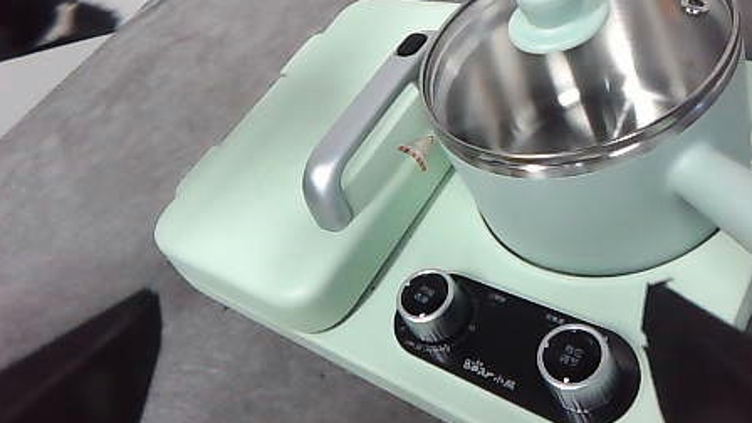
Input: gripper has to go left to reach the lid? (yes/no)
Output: no
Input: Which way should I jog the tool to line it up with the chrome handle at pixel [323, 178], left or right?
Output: left
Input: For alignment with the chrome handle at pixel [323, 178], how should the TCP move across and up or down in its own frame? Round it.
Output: 4 cm left, then 11 cm down
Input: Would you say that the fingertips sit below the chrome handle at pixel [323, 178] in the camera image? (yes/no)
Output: yes
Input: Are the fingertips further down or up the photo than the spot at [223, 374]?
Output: up
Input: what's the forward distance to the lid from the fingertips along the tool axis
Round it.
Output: 25 cm
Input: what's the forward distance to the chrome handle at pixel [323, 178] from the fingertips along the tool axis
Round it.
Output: 28 cm
